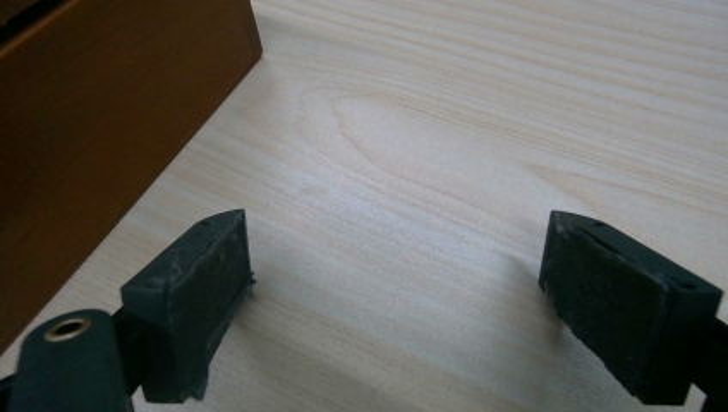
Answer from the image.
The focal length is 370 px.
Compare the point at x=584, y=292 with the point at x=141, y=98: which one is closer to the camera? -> Between the point at x=141, y=98 and the point at x=584, y=292, the nearer to the camera turns out to be the point at x=584, y=292.
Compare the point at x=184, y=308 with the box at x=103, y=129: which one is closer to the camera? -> Between the box at x=103, y=129 and the point at x=184, y=308, the nearer to the camera turns out to be the point at x=184, y=308.
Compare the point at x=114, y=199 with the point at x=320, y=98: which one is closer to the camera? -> Between the point at x=320, y=98 and the point at x=114, y=199, the nearer to the camera turns out to be the point at x=114, y=199.
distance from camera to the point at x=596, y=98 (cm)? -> Judging by eye, the point at x=596, y=98 is 13.6 cm from the camera.
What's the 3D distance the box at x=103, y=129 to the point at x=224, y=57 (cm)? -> Taking depth into account, the box at x=103, y=129 and the point at x=224, y=57 are 4.9 cm apart.
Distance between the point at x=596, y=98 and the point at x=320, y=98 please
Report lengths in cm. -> The point at x=320, y=98 lies at a distance from the point at x=596, y=98 of about 10.1 cm.
